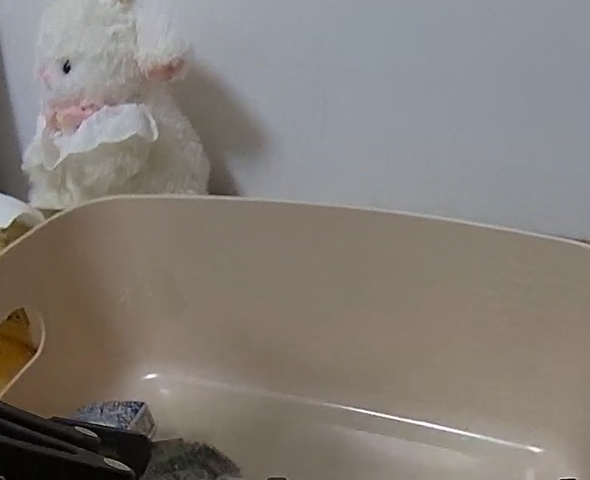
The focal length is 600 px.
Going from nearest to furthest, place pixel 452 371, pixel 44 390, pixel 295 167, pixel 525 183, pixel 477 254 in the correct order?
pixel 477 254, pixel 452 371, pixel 44 390, pixel 525 183, pixel 295 167

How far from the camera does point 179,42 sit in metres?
0.44

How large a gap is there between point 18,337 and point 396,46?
36.2 cm

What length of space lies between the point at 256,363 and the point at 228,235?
7.7 centimetres

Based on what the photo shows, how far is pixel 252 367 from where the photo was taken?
13.30 inches

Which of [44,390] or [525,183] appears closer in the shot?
[44,390]

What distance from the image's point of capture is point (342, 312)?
11.73 inches

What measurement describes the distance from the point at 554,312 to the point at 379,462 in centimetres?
11.7

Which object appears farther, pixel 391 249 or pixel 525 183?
pixel 525 183

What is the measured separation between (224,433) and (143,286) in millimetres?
95

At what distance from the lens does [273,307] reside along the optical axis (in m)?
0.31

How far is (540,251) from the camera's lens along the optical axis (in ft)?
0.80

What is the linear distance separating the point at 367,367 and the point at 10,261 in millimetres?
196

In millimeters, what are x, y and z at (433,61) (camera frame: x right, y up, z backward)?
(103, 144, -459)

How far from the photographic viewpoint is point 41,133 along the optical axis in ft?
1.56

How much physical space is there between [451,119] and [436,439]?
277 millimetres

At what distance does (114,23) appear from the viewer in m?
0.45

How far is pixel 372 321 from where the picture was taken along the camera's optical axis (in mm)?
293

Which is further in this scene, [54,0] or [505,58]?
[54,0]

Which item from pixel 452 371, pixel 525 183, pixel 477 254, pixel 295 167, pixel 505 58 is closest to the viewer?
pixel 477 254

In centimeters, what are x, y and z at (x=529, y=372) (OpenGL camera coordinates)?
(11.0, -6.1, -26.5)

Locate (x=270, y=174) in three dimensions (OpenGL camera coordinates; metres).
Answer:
(-0.024, 0.061, -0.565)

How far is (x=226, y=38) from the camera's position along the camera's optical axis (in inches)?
20.31
